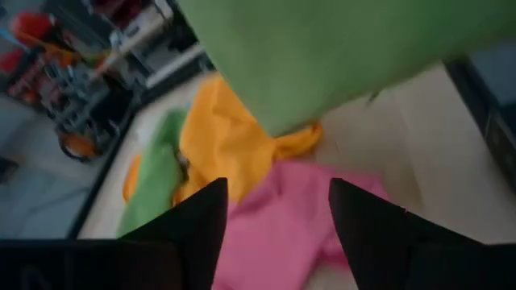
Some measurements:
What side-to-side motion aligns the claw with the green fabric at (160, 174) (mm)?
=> 161 millimeters to the left, more or less.
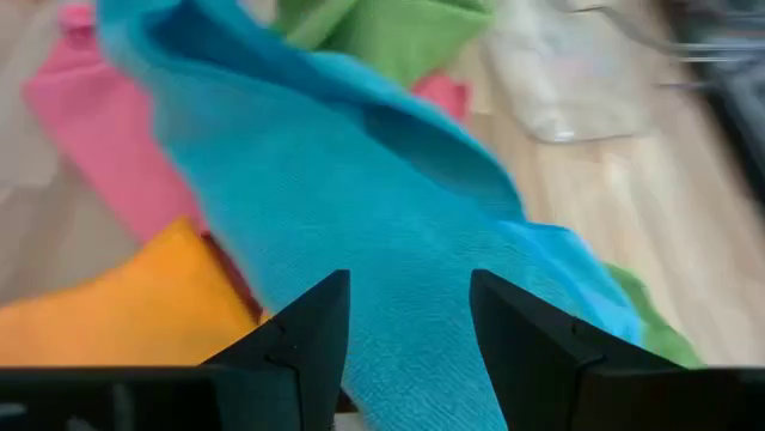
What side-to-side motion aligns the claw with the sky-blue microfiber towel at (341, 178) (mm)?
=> 28 millimeters to the left, more or less.
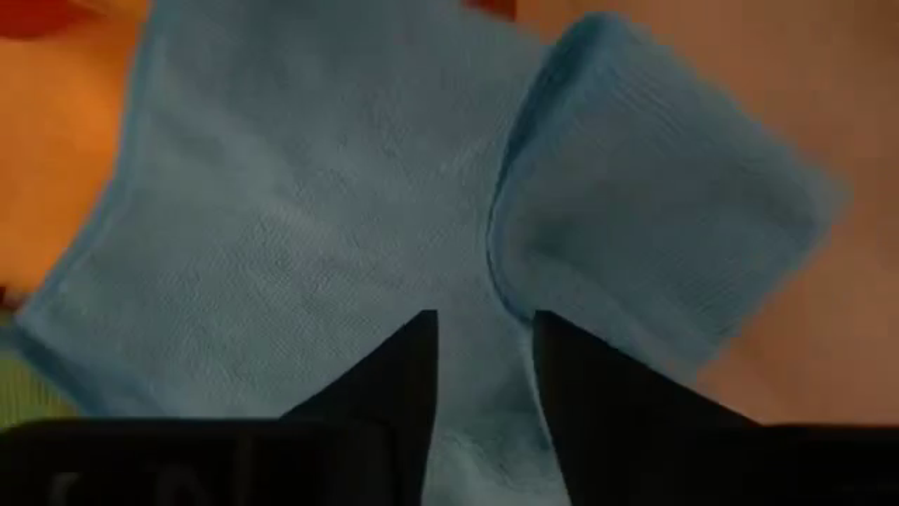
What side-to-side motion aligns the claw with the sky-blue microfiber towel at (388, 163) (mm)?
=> 30 millimeters to the left, more or less.
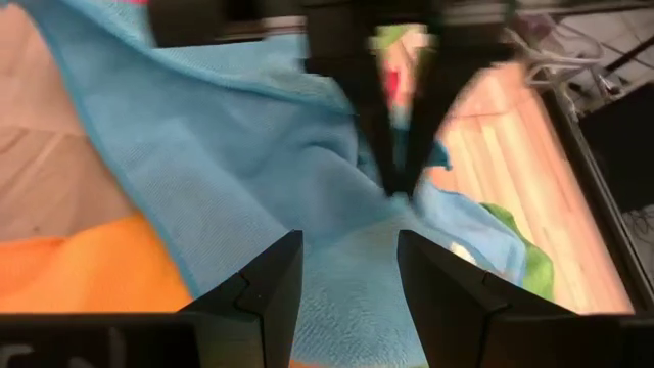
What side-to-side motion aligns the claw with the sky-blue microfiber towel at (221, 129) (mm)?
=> 76 millimeters to the left, more or less.
